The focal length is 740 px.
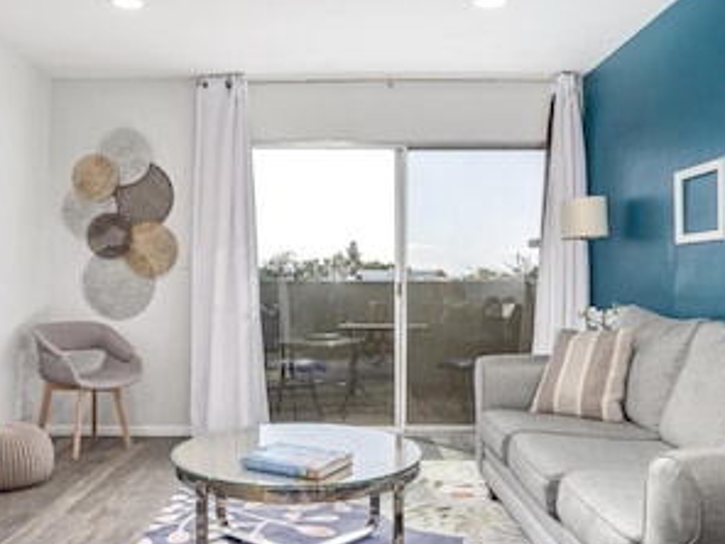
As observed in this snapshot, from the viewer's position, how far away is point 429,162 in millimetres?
5264

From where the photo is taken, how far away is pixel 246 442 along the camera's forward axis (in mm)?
2780

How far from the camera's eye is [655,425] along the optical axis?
2992mm

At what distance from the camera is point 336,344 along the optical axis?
5.30 meters

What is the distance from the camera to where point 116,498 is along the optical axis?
3516 mm

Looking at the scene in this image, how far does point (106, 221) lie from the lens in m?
5.04

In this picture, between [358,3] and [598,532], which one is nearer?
[598,532]

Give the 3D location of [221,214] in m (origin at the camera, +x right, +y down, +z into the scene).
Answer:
(-0.96, -0.39, 4.95)

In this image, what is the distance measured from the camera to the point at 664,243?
401 centimetres

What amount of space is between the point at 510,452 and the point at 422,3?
225 centimetres

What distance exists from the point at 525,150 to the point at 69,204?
10.5 feet

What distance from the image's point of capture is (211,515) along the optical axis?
130 inches

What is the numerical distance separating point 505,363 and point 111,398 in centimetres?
288

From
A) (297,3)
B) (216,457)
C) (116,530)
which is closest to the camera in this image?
(216,457)

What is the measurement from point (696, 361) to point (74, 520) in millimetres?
2643

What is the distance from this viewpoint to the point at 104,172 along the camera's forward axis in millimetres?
5033

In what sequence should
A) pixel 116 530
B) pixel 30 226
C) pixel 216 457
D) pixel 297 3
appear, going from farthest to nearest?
pixel 30 226, pixel 297 3, pixel 116 530, pixel 216 457

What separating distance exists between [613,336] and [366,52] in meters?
2.30

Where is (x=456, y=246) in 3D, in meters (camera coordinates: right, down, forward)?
(0.65, -0.18, 5.28)

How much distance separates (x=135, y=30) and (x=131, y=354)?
6.67 feet

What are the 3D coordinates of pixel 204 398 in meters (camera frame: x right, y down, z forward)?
(-1.08, 0.85, 4.95)

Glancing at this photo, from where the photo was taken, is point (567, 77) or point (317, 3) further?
point (567, 77)

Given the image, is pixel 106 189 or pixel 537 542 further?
pixel 106 189
